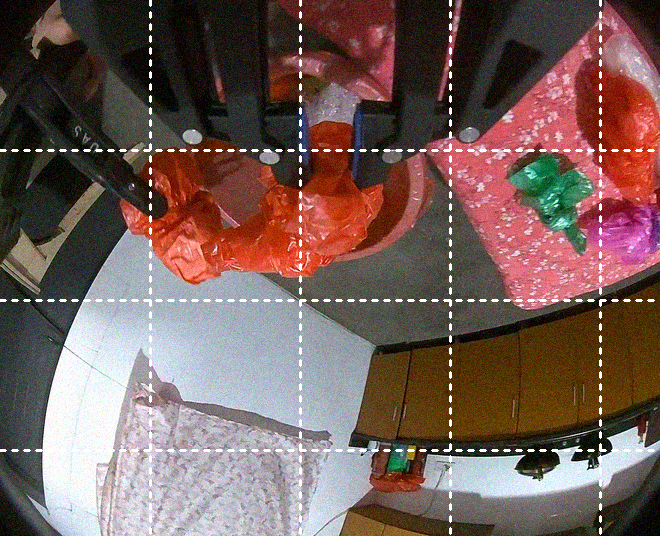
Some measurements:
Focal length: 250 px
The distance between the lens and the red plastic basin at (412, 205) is 24 centimetres.
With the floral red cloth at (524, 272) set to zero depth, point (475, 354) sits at 107 centimetres.
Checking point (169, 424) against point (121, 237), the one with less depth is point (169, 424).
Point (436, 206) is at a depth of 82 centimetres.
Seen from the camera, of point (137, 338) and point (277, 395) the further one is point (277, 395).
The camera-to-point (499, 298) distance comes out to 112 centimetres.
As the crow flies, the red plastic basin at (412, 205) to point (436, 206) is 67 centimetres.
